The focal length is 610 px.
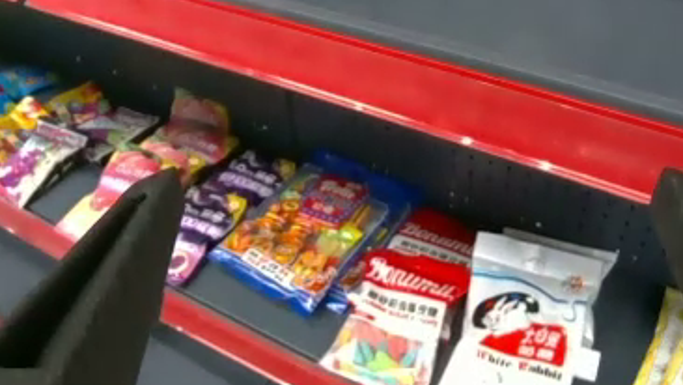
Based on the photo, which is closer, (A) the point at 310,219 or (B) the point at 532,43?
(B) the point at 532,43

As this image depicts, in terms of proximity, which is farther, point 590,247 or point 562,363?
point 590,247

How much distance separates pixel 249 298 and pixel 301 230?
0.106 meters

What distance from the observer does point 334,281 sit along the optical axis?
29.12 inches

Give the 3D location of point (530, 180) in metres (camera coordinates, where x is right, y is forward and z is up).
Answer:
(0.234, 0.747, 0.014)

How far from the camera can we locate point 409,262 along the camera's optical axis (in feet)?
2.389

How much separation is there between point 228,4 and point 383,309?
39.6 centimetres

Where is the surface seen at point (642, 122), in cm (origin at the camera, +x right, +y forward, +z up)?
(14.8, 29.6, 3.4)

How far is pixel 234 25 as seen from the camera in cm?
40.6

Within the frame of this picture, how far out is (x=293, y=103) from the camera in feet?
2.923

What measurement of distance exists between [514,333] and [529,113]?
1.255 ft

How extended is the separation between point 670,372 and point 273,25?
0.535 meters

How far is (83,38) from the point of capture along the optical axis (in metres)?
1.081

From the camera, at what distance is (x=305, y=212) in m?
0.810

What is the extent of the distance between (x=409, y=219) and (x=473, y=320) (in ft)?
0.669

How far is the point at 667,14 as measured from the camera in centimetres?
37.6

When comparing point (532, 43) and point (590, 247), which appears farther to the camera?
point (590, 247)

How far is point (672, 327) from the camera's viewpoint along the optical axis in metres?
0.665

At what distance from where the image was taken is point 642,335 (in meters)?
0.684

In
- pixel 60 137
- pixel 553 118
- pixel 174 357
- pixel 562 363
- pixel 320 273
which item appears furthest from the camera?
pixel 174 357

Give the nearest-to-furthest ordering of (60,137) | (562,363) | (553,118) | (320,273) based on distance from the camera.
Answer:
(553,118), (562,363), (320,273), (60,137)

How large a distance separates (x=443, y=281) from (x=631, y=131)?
421 millimetres

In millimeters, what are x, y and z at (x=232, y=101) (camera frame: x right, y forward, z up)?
(-164, 963, 137)
